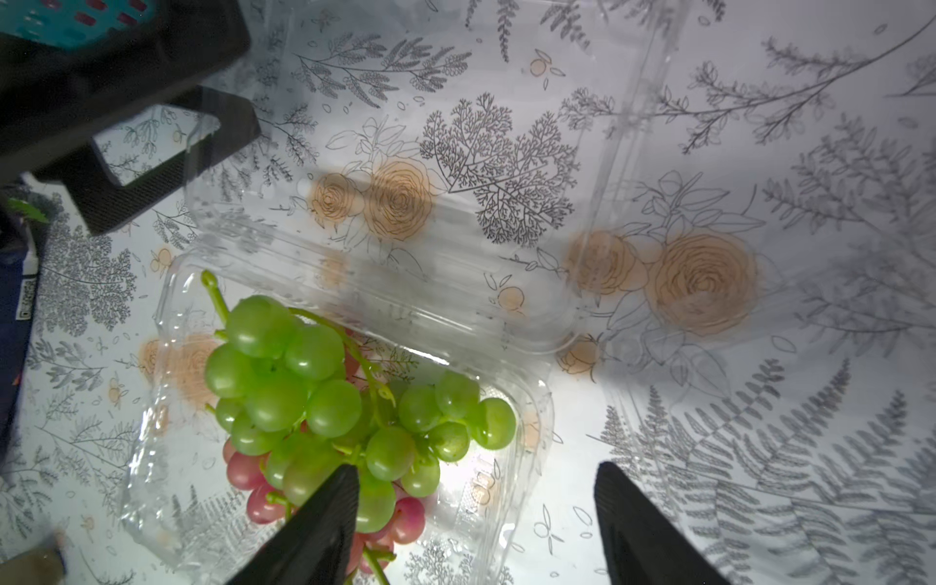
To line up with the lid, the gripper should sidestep left.
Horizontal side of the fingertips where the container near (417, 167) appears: left
